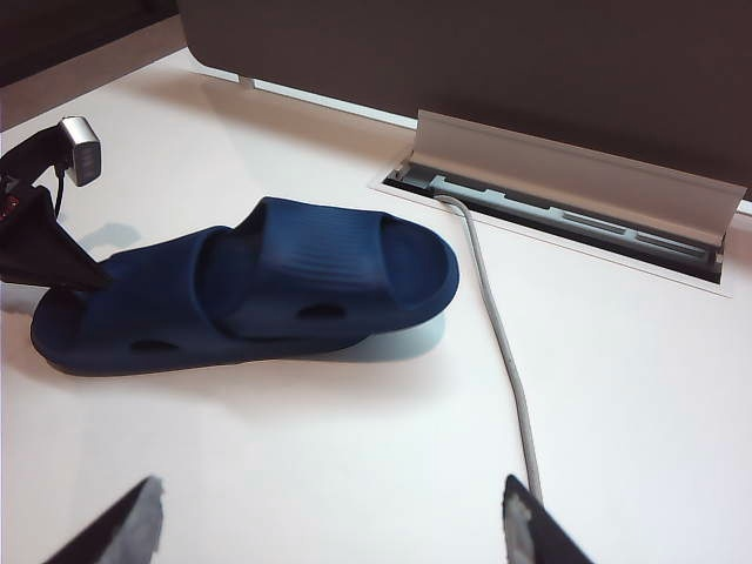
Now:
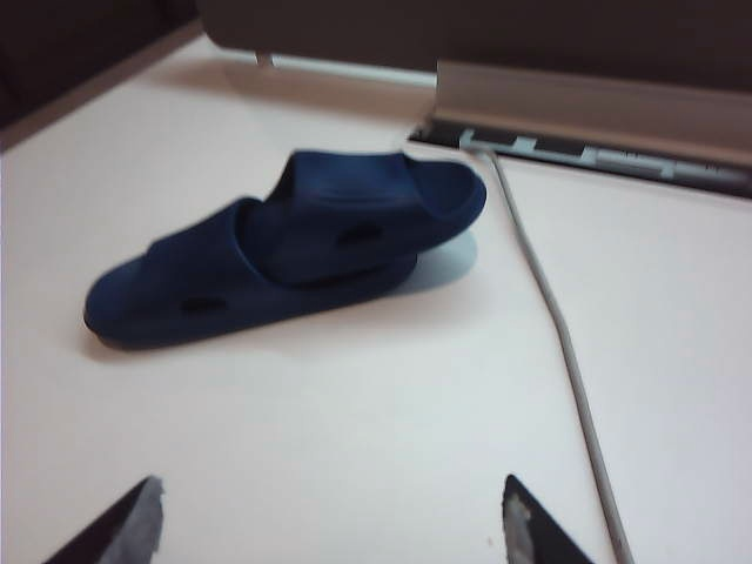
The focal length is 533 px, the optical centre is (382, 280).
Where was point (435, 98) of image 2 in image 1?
[414, 143]
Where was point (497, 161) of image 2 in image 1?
[468, 214]
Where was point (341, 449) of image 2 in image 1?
[285, 512]
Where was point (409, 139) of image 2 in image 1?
[385, 181]
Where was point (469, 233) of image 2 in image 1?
hidden
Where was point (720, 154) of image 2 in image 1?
[681, 230]
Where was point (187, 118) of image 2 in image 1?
[162, 134]
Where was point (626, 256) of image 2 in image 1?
[584, 328]
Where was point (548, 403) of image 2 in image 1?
[496, 477]
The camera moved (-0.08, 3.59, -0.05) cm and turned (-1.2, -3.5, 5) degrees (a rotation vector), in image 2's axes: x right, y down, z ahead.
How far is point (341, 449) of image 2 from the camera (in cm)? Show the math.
Match in image 1: (285, 512)
Lens distortion: small
With the camera's turn undone = (285, 512) rotated by (1.2, 3.5, -5) degrees = (339, 503)
Shift in y = 503 - 449 = 54 px
Pixels from centre = 503 - 280 = 223 px
Depth = (focal length * move down - pixels from centre * move ahead) / shift = (533 * 3.59 - 223 * (-0.05)) / 54 = (1913.47 - (-11.15)) / 54 = 1924.62 / 54 = 35.6 cm
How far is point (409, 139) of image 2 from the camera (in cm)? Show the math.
Match in image 1: (385, 181)
Lens distortion: small
With the camera's turn undone = (385, 181) rotated by (1.2, 3.5, -5) degrees = (408, 168)
Shift in y = 168 - 139 = 29 px
Pixels from centre = 168 - 280 = -112 px
Depth = (focal length * move down - pixels from centre * move ahead) / shift = (533 * 3.59 - (-112) * (-0.05)) / 29 = (1913.47 - 5.6) / 29 = 1907.87 / 29 = 65.8 cm
